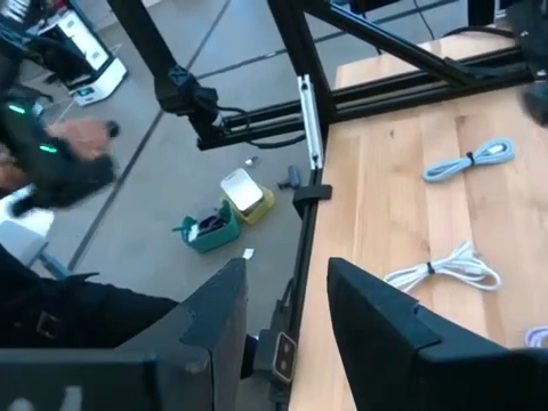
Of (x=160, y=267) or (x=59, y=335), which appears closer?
(x=59, y=335)

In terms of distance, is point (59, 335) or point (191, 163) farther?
point (191, 163)

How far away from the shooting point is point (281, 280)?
1.49 m

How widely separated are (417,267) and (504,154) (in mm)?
192

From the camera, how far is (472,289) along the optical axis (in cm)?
40.1

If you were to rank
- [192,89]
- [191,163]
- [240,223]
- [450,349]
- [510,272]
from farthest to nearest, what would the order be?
[191,163], [240,223], [192,89], [510,272], [450,349]

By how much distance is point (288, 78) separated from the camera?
8.286 feet

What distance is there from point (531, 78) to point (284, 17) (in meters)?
0.36

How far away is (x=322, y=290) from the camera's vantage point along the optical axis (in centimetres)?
46.8

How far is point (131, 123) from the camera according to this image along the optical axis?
9.986ft

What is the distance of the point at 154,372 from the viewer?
0.112 feet

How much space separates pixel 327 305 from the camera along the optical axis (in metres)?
0.45

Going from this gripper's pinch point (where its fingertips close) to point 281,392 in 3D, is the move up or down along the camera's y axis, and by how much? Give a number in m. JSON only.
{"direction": "down", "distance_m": 0.185}

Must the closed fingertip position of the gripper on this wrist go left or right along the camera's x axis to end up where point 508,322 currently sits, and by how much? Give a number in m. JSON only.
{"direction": "right", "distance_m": 0.223}

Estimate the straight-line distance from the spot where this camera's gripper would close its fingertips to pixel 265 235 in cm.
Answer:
156.8

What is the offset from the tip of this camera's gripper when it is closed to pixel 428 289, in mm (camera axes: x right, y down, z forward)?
(167, 74, 310)

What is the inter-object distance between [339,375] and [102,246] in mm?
2012

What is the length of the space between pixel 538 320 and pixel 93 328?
0.77 m

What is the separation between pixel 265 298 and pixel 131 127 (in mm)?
2157

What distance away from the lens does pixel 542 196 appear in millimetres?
436

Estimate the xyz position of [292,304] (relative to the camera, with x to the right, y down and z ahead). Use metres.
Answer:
(0.023, 0.124, 0.467)

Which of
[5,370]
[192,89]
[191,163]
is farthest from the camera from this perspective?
[191,163]

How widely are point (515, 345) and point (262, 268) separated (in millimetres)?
1249

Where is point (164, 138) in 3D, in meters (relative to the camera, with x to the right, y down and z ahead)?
(-0.788, -0.482, 2.640)

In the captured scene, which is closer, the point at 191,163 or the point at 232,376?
the point at 232,376

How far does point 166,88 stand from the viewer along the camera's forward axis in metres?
0.66

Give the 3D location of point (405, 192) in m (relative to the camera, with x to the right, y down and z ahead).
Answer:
(0.179, -0.018, 0.514)
